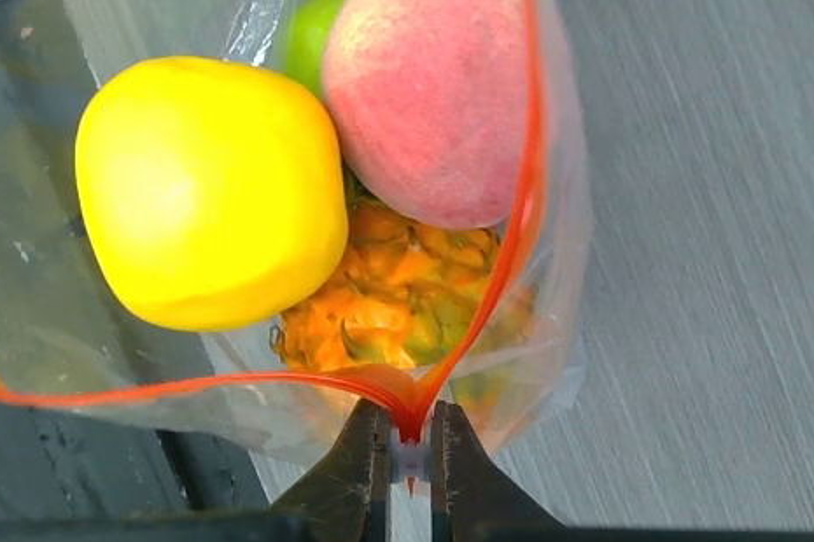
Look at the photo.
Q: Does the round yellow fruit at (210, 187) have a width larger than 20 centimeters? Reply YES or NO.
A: NO
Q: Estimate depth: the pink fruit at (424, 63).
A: 18.2 centimeters
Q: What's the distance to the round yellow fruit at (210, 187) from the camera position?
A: 16.9 centimeters
